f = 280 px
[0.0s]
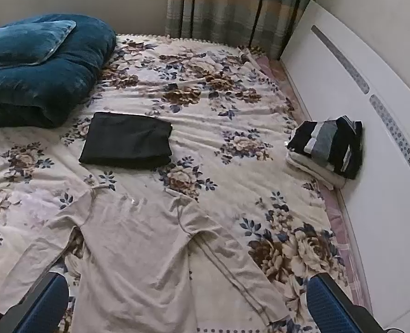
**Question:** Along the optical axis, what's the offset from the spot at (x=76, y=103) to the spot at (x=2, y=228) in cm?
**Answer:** Roughly -34.8 cm

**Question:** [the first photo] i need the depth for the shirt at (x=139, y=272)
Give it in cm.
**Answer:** Roughly 69.4 cm

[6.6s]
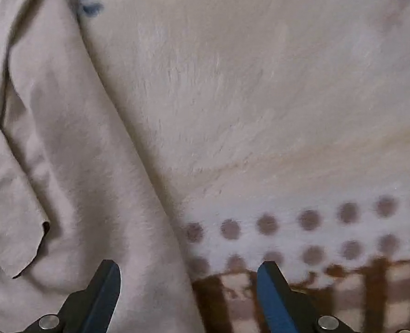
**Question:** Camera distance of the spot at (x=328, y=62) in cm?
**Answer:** Roughly 12.9 cm

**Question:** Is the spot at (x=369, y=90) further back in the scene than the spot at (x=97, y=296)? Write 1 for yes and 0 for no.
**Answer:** 1

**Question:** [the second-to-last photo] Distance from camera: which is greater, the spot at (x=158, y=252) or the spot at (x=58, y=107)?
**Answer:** The spot at (x=58, y=107)

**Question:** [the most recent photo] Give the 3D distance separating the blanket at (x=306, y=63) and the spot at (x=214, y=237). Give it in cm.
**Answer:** Roughly 10.6 cm

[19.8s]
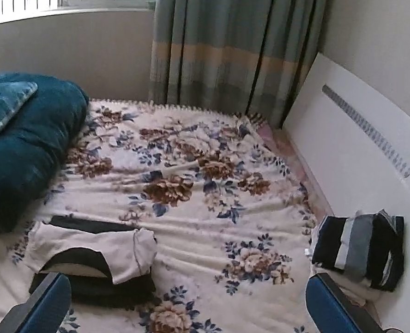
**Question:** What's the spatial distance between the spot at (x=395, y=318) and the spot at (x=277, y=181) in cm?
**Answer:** Roughly 66.9 cm

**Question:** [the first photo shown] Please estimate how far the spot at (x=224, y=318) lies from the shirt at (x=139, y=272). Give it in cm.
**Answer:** Roughly 25.5 cm

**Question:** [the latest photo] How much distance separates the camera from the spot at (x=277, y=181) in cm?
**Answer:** Roughly 107.7 cm

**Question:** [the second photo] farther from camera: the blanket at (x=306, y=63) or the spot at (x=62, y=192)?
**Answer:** The spot at (x=62, y=192)

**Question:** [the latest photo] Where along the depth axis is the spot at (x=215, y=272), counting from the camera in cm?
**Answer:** Roughly 71.7 cm

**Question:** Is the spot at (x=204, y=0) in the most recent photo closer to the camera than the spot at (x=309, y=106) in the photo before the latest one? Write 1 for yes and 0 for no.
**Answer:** 0

